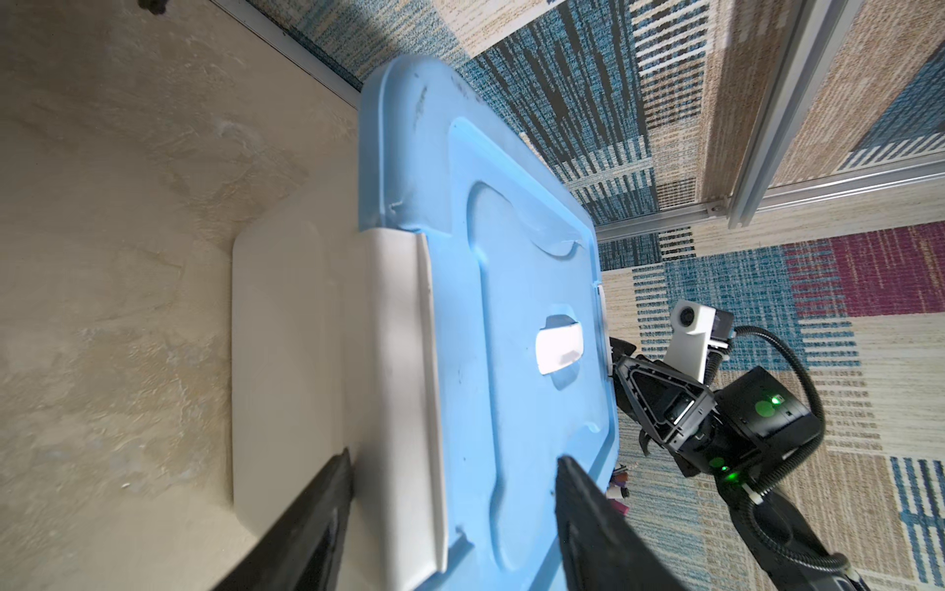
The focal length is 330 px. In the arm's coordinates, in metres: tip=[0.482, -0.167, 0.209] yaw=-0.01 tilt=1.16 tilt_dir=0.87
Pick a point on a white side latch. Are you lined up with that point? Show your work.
White side latch: at (389, 358)
Where the gripper would land, going straight down: (432, 474)
Offset right in the picture ≈ -0.017 m
Offset up in the picture ≈ 0.031 m
Picture right, in the arm's axes = (cos(yaw), sin(yaw)) = (cos(-0.01), sin(-0.01)) = (1.000, -0.010)
Picture up, in the arm's axes = (-sin(yaw), cos(yaw)) = (0.010, 1.000)
Move = offset right × picture right + offset up × picture up = -0.017 × (1.000, -0.010) + 0.031 × (0.010, 1.000) = (-0.017, 0.031) m
Goal = tip + move = (0.482, -0.167) + (-0.017, 0.031) = (0.465, -0.136) m
Distance to move = √((-0.017)² + 0.031²) = 0.035 m
Lined up (within 0.02 m)? 0.035 ≥ 0.02, so no
